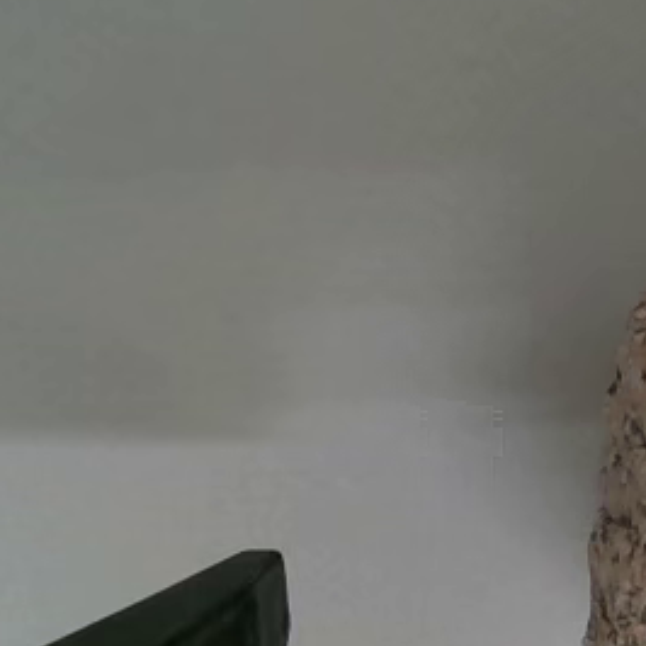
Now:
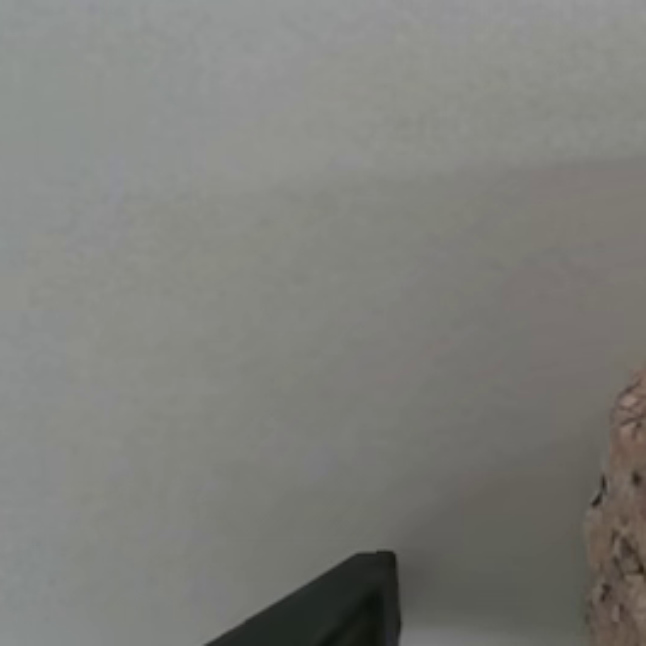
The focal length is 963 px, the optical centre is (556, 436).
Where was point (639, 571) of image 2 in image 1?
[644, 446]
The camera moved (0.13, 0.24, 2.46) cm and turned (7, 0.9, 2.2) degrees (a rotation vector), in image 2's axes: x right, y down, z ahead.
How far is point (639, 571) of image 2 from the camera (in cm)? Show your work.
Match in image 1: (644, 446)
Lens distortion: small
Corrected for the turn = (644, 446) rotated by (-7, -0.9, -2.2) degrees = (632, 561)
Disparity in y = 561 − 571 = -10 px
Pixels from centre = 561 − 436 = 125 px
Depth = (focal length × move down − pixels from centre × move ahead) / disparity = (963 × 0.24 − 125 × 2.46) / (-10) = (231.12 − 307.5) / (-10) = -76.38 / (-10) = 7.6 cm
